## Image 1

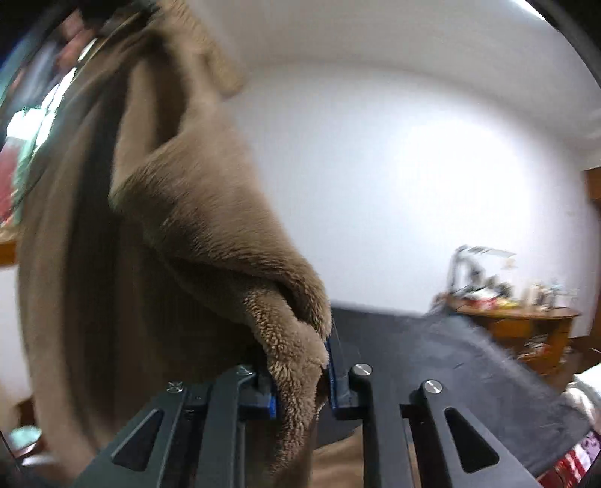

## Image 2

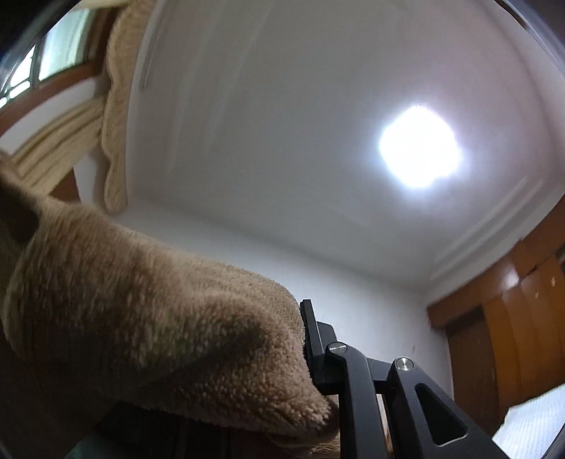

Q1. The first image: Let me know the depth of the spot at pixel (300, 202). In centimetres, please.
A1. Around 176 centimeters.

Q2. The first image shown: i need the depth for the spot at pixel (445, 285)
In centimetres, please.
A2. Around 163 centimeters.

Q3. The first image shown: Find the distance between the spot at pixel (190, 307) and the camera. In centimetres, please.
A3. Around 9 centimeters.

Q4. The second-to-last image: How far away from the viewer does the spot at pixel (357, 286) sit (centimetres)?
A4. Around 172 centimeters.

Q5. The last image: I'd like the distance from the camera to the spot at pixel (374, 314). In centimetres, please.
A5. Around 259 centimeters.

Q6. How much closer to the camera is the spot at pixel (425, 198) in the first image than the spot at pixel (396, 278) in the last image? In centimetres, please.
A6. 146 centimeters.

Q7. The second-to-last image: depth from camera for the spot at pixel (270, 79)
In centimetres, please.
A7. Around 173 centimeters.

